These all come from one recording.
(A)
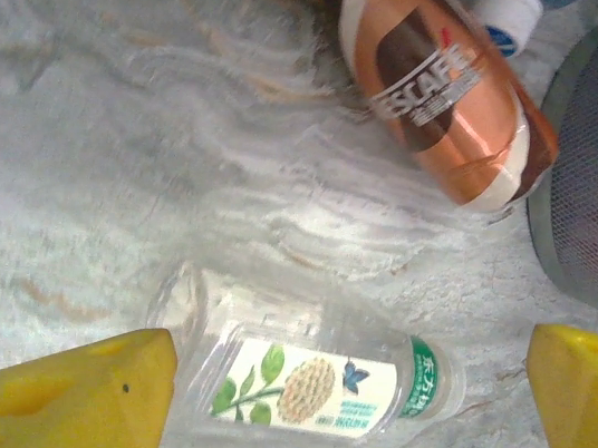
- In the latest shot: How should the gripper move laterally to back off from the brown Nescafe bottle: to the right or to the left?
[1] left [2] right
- [1] left
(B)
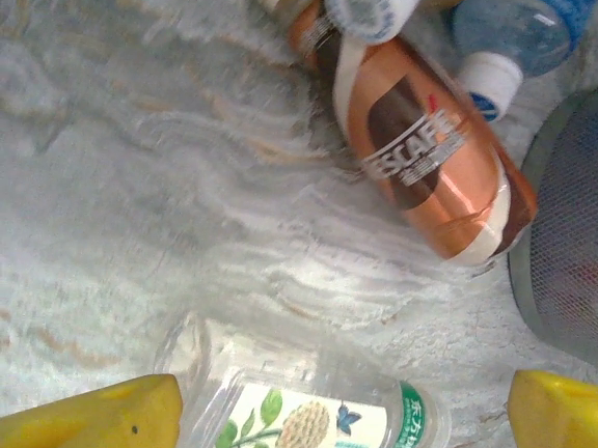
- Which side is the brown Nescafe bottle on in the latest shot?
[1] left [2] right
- [2] right
